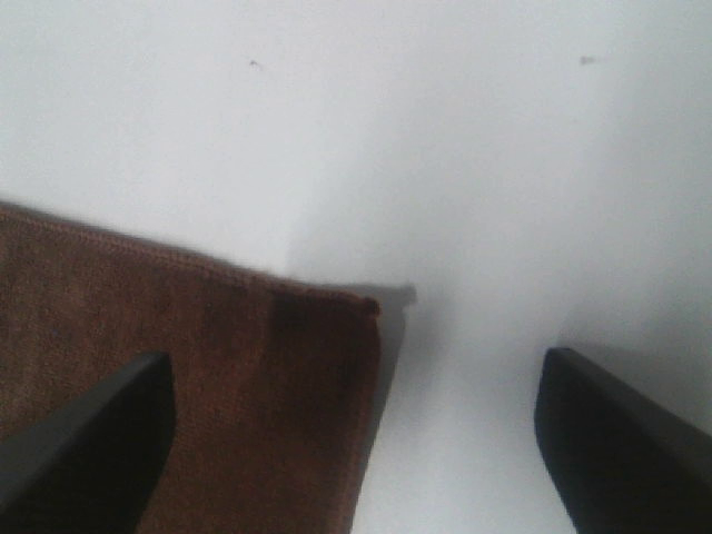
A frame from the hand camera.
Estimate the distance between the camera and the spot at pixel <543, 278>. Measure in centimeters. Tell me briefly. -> That's 12.6 cm.
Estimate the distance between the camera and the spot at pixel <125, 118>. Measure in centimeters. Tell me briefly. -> That's 16.6 cm.
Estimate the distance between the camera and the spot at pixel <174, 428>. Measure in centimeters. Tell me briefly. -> That's 12.3 cm.
